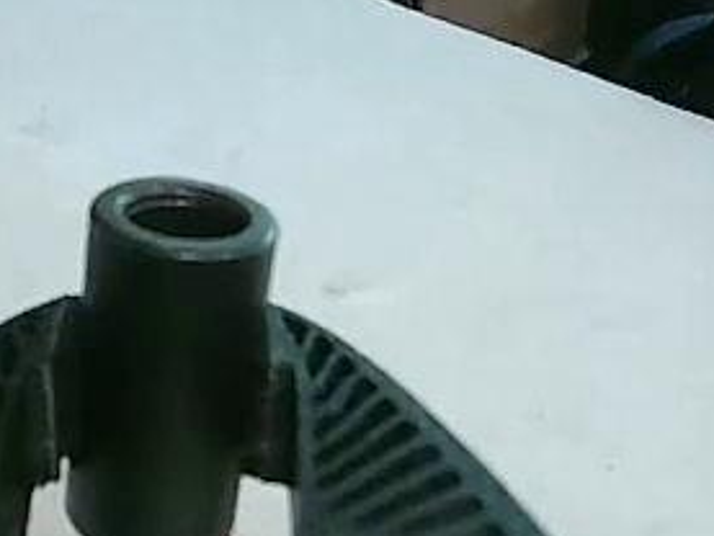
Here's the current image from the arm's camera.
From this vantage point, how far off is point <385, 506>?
Roughly 10.2 cm.
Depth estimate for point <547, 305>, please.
Its depth is about 37.1 cm.
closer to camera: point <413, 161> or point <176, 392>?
Point <176, 392>, I think.
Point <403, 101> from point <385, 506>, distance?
Estimated: 38.0 cm.
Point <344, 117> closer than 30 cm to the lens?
No.
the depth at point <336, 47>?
Close to 50.7 cm.
